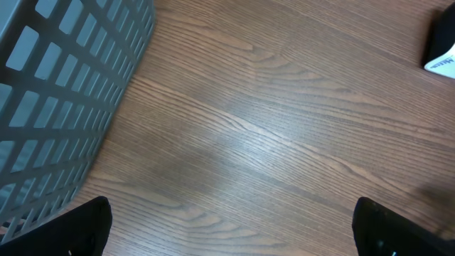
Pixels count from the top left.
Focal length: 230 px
Q1. How far away from the fingertips is the grey basket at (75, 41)? Answer in a sentence.
A1. The distance separating the grey basket from the fingertips is 17.6 cm.

